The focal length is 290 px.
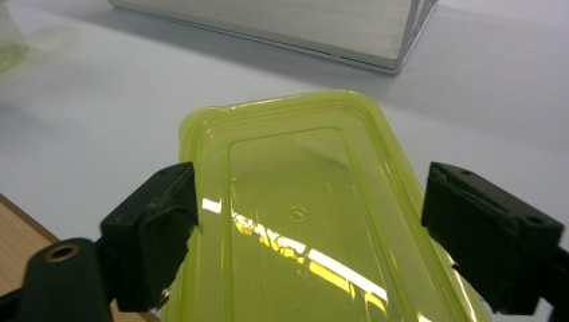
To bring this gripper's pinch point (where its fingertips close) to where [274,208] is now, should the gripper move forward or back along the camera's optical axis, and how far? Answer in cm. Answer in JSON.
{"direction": "forward", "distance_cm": 7.2}

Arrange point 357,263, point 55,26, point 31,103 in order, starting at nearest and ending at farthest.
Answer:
1. point 357,263
2. point 31,103
3. point 55,26

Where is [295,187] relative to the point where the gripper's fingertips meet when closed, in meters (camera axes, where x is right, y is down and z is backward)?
(-0.001, 0.011, -0.081)

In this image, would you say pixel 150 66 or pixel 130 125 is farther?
pixel 150 66

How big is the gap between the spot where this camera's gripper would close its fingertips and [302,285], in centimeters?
6.8

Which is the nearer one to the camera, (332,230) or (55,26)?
(332,230)

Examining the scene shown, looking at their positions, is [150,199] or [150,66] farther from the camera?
[150,66]

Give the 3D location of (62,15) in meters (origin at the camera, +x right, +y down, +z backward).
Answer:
(-0.305, -0.200, -0.399)

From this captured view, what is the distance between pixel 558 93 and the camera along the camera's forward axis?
0.751 ft

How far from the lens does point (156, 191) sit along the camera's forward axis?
0.08 metres

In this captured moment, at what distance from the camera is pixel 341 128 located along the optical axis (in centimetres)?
22.4

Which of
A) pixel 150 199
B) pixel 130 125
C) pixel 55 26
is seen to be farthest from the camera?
pixel 55 26

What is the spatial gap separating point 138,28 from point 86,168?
0.715 feet

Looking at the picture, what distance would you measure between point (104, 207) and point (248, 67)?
176 mm

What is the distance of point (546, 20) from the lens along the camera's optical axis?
0.29 m

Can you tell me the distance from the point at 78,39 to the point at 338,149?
35.1 centimetres

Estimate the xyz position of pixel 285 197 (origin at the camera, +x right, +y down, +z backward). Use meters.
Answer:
(0.001, 0.024, -0.189)

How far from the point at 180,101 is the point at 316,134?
13.0 cm

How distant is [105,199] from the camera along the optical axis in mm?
204

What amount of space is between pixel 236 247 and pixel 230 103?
0.436ft

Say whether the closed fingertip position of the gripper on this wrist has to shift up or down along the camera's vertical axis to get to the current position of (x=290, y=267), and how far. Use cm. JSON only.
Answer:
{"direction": "down", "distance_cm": 5.2}

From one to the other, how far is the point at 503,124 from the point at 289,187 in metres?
0.17

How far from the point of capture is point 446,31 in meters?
0.30

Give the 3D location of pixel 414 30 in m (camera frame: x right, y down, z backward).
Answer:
(0.116, -0.116, -0.258)

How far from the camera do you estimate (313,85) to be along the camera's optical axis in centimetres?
26.1

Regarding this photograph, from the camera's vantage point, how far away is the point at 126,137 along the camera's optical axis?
9.47 inches

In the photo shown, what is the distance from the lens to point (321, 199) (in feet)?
0.61
